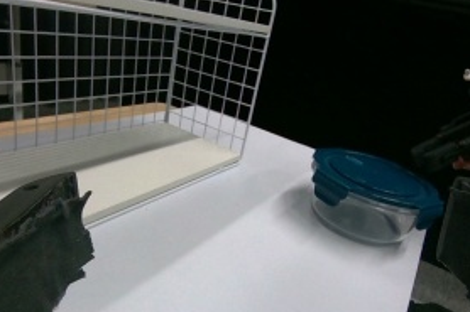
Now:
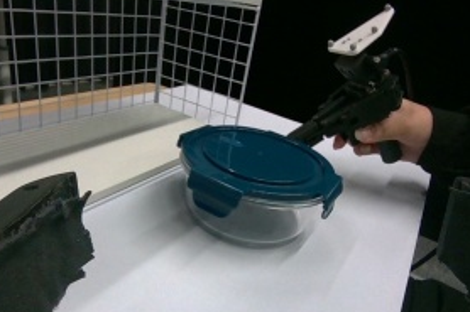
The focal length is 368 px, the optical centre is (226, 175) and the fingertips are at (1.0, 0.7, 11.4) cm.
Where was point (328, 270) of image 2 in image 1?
[331, 290]
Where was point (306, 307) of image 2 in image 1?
out of view
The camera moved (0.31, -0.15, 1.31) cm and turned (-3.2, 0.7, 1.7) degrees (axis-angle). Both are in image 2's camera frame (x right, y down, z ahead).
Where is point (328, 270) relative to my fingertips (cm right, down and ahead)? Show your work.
Match in image 1: (331, 290)
Lens distortion: small
With the camera's turn undone = (331, 290) rotated by (3.2, -0.7, -1.7) degrees = (328, 264)
Shift in y = 264 - 270 = -6 px, too small to triangulate
Estimated depth ≈ 32.3 cm
Right of the camera = (x - centre x) · depth / focal length = (328 - 226) · 32.3 / 368 = 9.0 cm
Down from the camera = (y - centre y) · depth / focal length = (270 - 175) · 32.3 / 368 = 8.3 cm
From the fingertips = (right, down, depth) - fingertips = (9.0, 8.3, 32.3) - (1.0, 0.7, 11.4) = (8.0, 7.6, 20.9) cm
Between the fingers? no
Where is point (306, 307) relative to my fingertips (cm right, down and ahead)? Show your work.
Match in image 1: out of view, so can't triangulate
Estimated depth ≈ 27.9 cm
Right of the camera = (x - centre x) · depth / focal length = (306 - 226) · 27.9 / 368 = 6.1 cm
Down from the camera = (y - centre y) · depth / focal length = (307 - 175) · 27.9 / 368 = 10.0 cm
From the fingertips = (right, down, depth) - fingertips = (6.1, 10.0, 27.9) - (1.0, 0.7, 11.4) = (5.1, 9.3, 16.5) cm
Between the fingers? no
